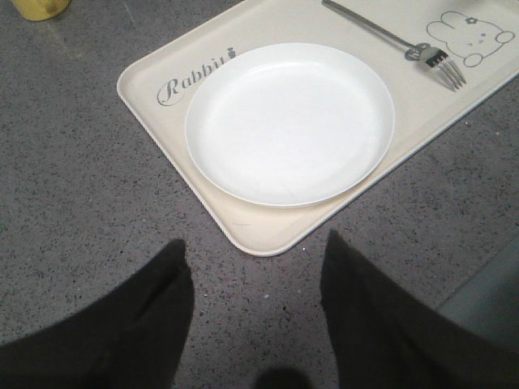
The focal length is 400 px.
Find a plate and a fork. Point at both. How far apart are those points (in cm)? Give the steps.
Plate: pixel (290, 121), depth ≈ 36.5 cm
Fork: pixel (424, 53), depth ≈ 38.7 cm
Difference across the image ≈ 14.8 cm
Depth difference = 38.7 - 36.5 = 2.2 cm
Distance = √(difference across the image² + depth difference²) = √(14.8² + 2.2²) = 15.0 cm
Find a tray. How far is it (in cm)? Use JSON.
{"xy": [157, 85], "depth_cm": 41.6}
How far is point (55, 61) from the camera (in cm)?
46.2
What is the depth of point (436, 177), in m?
0.319
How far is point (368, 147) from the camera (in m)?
0.336
